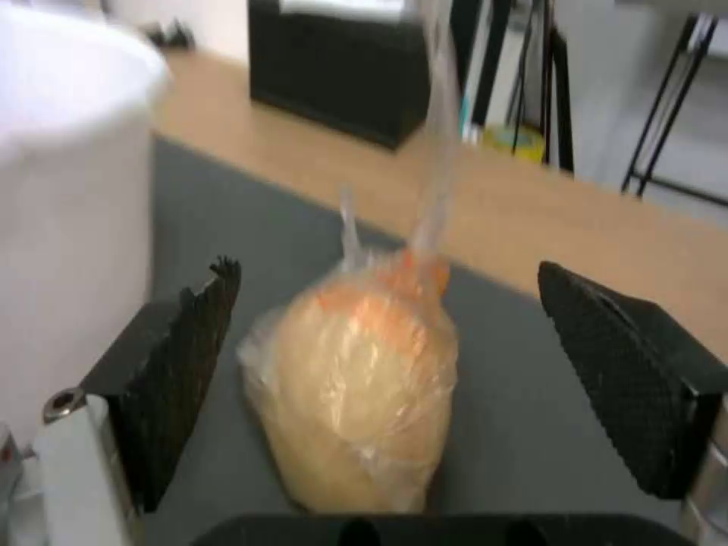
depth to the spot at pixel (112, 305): 16 centimetres
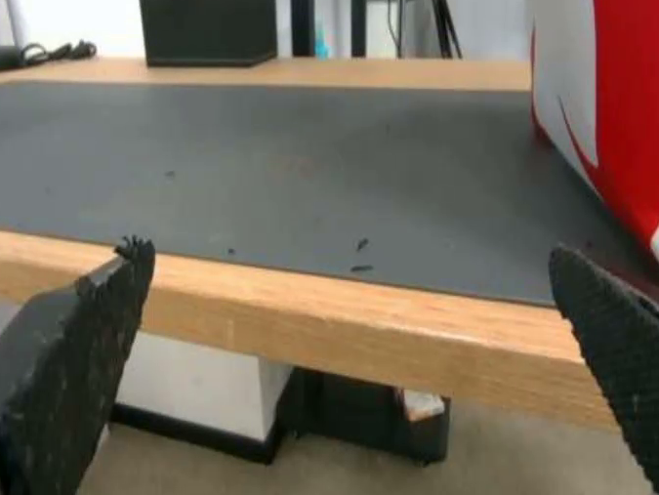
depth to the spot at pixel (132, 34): 95 centimetres
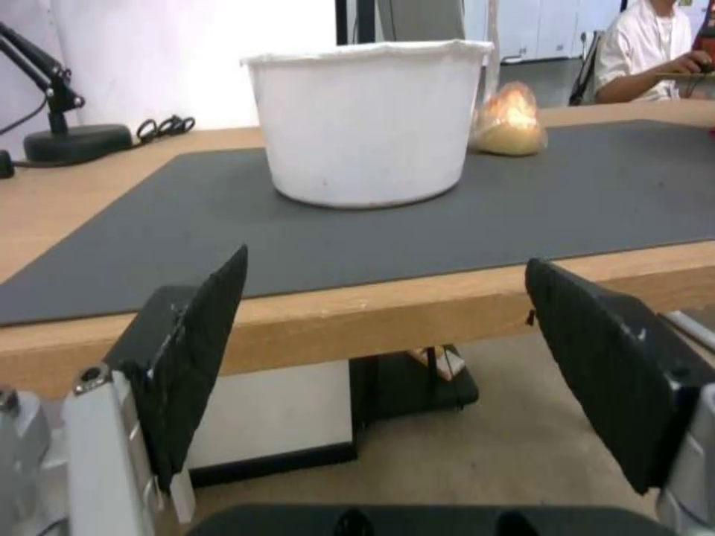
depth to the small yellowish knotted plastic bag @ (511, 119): 43 centimetres
